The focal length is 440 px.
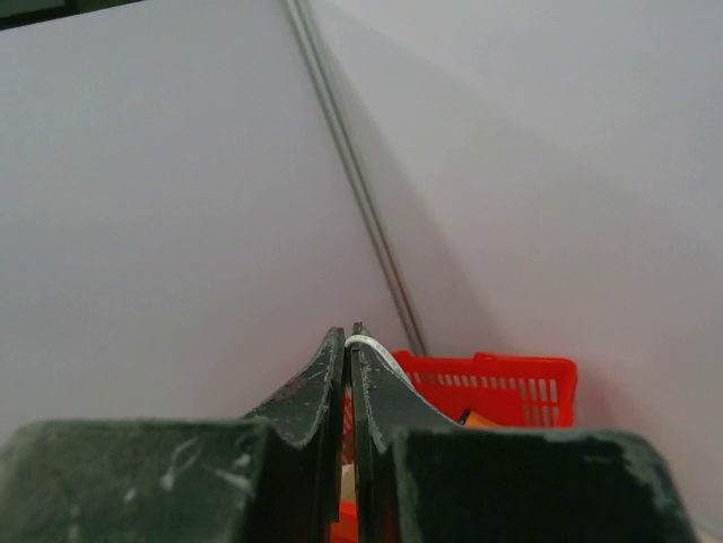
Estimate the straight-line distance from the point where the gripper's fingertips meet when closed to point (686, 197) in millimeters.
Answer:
459

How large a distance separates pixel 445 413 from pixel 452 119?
50.6cm

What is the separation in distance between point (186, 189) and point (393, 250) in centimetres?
42.3

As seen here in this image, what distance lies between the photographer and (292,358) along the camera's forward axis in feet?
2.86

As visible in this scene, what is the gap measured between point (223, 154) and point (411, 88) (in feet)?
1.09

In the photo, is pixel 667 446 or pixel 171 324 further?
pixel 171 324

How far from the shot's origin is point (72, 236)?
25.82 inches

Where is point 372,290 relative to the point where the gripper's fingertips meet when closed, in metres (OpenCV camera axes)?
(0.027, 0.012, 0.806)

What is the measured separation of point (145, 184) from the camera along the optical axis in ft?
2.29

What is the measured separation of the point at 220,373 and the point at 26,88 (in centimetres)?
52.3

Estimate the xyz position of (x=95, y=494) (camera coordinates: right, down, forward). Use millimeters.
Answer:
(-18, 15, 30)

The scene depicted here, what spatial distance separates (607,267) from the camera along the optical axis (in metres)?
0.56

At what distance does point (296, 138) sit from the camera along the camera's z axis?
82.0cm

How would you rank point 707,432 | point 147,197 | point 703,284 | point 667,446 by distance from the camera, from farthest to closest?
point 147,197 → point 667,446 → point 707,432 → point 703,284

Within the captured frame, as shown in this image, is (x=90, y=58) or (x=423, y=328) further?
(x=423, y=328)

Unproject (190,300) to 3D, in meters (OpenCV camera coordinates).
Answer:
(-0.293, 0.043, 0.756)

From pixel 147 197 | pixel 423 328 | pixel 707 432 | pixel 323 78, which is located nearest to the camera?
pixel 707 432

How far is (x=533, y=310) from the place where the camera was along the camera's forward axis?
69.7 cm

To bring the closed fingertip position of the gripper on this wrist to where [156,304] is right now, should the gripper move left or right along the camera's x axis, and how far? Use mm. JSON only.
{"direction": "left", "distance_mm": 335}

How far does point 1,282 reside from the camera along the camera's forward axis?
618mm

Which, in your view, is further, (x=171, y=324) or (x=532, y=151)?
(x=171, y=324)

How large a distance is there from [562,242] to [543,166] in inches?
4.18

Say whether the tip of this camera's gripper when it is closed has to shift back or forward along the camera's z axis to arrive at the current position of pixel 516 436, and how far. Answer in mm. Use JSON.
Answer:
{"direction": "back", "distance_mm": 115}

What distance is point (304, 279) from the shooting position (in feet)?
2.84

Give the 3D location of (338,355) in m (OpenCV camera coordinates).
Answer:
(-0.006, 0.021, 0.113)

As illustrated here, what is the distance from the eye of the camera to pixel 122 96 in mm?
668

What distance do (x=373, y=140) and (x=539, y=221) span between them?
350 mm
